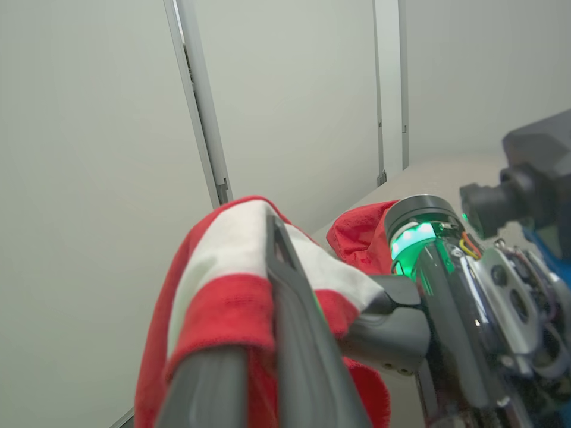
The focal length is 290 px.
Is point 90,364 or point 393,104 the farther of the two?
point 393,104

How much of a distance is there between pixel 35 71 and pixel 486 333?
0.65 meters

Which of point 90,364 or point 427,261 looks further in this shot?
point 90,364

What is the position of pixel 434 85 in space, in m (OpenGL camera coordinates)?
(0.644, 0.555, -1.263)

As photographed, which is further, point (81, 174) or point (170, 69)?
point (170, 69)

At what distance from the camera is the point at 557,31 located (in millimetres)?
938

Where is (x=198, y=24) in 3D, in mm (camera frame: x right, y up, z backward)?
(-206, 452, -661)

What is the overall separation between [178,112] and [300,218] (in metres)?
0.60

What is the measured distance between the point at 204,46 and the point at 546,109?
1.19m

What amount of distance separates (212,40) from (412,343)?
792 millimetres

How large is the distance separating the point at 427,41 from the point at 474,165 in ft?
1.87

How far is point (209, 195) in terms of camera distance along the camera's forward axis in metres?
0.76

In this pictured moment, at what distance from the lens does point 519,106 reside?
1094 mm

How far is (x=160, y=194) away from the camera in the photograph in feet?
2.14

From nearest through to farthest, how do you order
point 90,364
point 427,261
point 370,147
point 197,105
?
point 427,261 < point 90,364 < point 197,105 < point 370,147

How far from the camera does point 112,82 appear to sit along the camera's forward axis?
0.54 metres

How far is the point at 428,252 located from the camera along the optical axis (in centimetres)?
14.1

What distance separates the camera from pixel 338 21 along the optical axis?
3.664ft

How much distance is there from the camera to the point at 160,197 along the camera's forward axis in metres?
0.65

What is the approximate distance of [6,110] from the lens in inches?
16.45

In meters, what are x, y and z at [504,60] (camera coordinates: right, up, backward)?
(0.806, 0.563, -1.064)

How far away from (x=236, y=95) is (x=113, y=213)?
1.456 feet

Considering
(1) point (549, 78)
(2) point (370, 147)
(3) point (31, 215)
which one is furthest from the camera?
(2) point (370, 147)
